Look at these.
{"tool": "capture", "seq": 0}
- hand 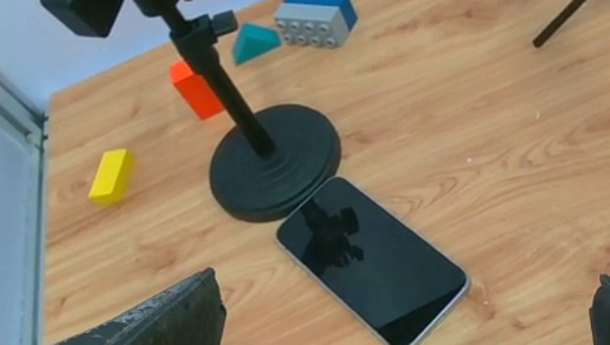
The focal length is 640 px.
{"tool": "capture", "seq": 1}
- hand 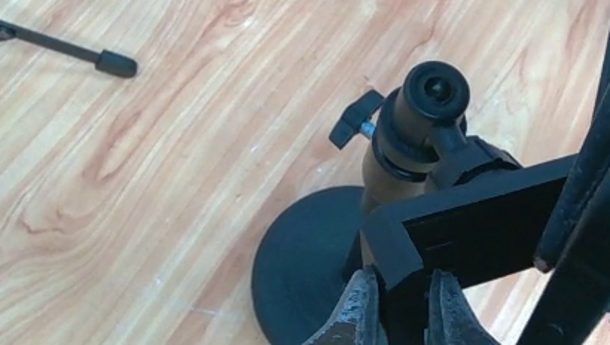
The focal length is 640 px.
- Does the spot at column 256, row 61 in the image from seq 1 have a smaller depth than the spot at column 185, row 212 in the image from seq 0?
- Yes
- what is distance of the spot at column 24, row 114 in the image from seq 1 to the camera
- About 39.8 cm
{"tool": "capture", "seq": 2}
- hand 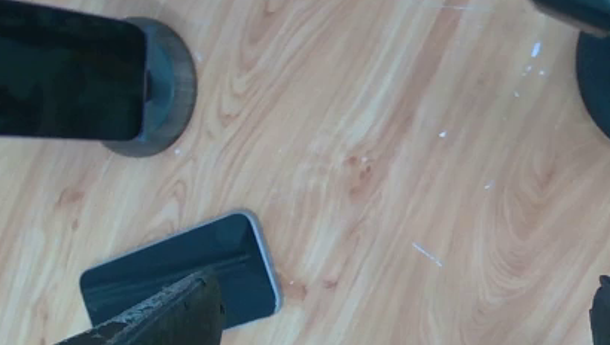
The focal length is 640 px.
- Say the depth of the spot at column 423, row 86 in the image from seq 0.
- About 54.2 cm
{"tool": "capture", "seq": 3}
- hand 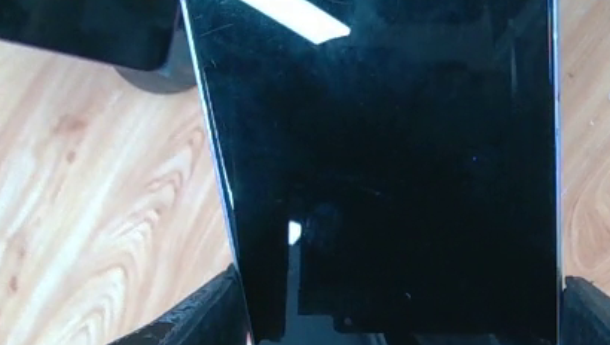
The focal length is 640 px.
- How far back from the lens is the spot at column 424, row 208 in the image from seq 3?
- About 13.0 cm
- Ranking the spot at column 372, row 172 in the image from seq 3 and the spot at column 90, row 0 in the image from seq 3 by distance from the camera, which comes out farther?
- The spot at column 90, row 0 in the image from seq 3
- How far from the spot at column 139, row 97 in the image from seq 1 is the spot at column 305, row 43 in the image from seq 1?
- About 10.7 cm
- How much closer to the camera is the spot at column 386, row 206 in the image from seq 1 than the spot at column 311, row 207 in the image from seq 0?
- 35.6 cm
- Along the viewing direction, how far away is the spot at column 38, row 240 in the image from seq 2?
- About 51.0 cm
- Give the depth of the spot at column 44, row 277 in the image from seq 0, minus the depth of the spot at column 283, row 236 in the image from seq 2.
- 15.8 cm
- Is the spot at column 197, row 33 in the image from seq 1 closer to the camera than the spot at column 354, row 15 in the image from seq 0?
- Yes
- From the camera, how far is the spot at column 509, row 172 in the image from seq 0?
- About 45.6 cm
